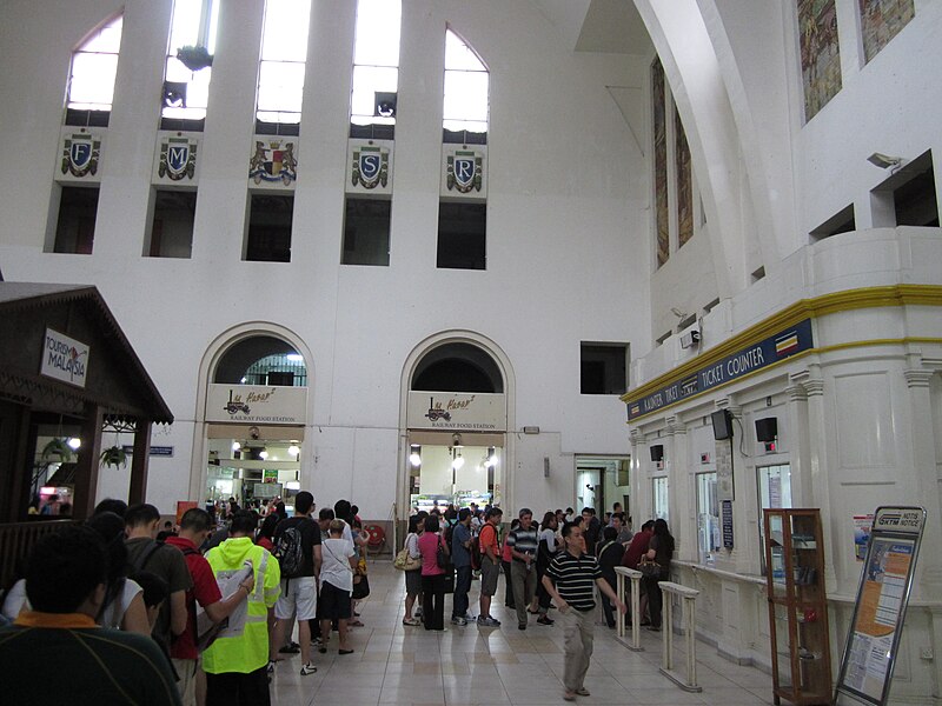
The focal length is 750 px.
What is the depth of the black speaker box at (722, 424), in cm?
883.6
